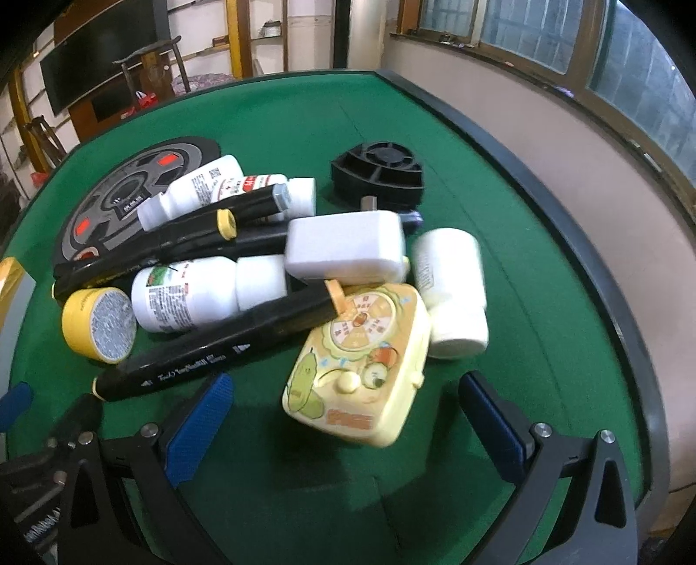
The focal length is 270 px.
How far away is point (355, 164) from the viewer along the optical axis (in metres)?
0.168

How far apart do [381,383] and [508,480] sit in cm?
5.7

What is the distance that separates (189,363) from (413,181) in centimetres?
16.8

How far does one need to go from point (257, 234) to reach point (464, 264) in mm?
99

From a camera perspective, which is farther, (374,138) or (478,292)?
(374,138)

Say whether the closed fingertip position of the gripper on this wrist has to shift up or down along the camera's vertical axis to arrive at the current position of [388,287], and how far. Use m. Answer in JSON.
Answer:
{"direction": "up", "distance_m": 0.038}

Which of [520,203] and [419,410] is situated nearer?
[419,410]

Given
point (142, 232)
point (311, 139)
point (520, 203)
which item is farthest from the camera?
point (311, 139)

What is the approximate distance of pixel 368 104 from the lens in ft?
1.028

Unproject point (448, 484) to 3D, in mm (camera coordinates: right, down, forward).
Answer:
(45, 85, 90)

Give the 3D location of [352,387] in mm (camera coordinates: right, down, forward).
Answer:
(2, 31, 83)

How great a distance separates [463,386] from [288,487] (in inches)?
3.41

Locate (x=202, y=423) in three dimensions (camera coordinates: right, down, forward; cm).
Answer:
(-5.3, 4.8, 7.9)

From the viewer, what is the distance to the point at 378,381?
8.3cm

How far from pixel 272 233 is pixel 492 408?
0.124 m

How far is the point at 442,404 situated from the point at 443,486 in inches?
1.57

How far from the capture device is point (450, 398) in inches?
4.42

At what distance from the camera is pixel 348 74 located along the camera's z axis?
1.469 feet

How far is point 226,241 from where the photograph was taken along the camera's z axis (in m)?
0.113

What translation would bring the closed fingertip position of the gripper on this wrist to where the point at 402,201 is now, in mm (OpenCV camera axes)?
(34, -94, 33)

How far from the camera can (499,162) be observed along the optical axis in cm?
22.7

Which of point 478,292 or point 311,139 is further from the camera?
point 311,139

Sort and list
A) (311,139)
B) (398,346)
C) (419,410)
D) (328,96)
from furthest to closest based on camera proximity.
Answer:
1. (328,96)
2. (311,139)
3. (419,410)
4. (398,346)

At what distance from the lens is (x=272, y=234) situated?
0.415 ft

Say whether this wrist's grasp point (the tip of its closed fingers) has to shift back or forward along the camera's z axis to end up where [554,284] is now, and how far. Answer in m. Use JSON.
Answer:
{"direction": "forward", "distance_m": 0.023}

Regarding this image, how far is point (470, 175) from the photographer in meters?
0.218

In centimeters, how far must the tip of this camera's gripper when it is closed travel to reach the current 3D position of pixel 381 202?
10.2
